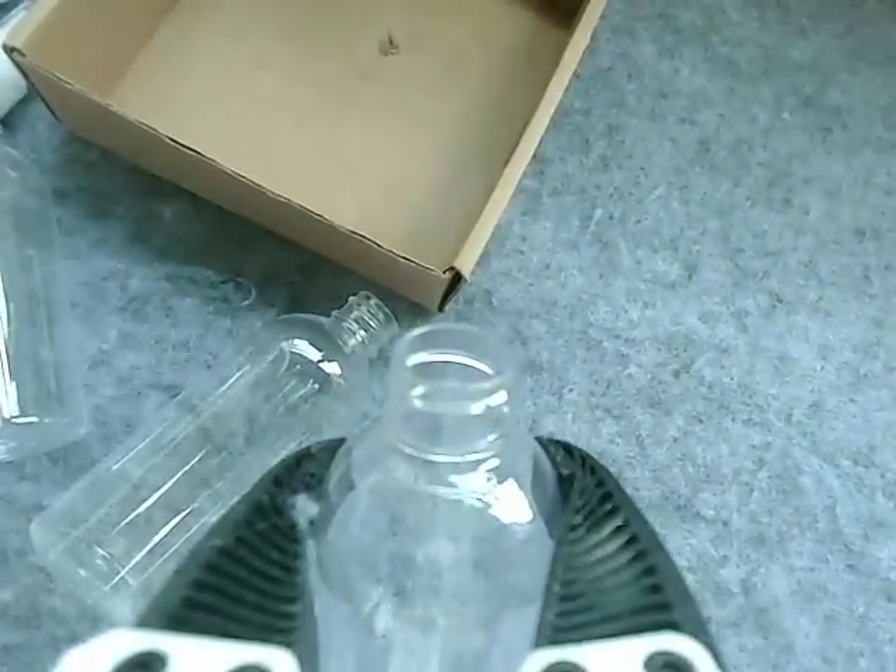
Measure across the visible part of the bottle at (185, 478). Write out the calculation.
True size ~ 12.3 cm
Edge pixels: (67, 584), (382, 304)
Size in the image = sqrt((382 - 67)**2 + (584 - 304)**2) = 421 px
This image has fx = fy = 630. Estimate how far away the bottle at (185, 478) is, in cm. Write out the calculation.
Distance = focal length * true size / size in the image = 630 * 12.3 / 421 = 18.4 cm
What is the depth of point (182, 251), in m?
0.22
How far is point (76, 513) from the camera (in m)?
0.19
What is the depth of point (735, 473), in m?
0.23
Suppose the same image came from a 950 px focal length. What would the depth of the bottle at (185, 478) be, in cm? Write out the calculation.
Distance = focal length * true size / size in the image = 950 * 12.3 / 421 = 27.8 cm
